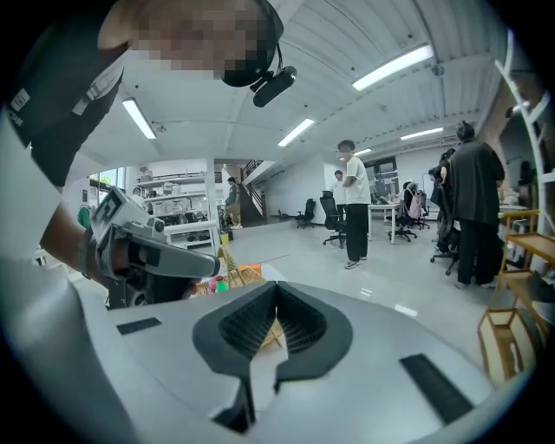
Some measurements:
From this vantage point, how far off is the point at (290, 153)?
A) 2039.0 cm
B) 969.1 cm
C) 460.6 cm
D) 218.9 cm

C

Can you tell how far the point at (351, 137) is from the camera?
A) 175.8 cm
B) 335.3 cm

B

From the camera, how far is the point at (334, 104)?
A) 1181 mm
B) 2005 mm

B

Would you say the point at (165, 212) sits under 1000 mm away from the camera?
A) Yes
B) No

B

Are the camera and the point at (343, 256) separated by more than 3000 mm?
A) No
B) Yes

A

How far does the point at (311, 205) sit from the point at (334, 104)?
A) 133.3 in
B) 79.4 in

A

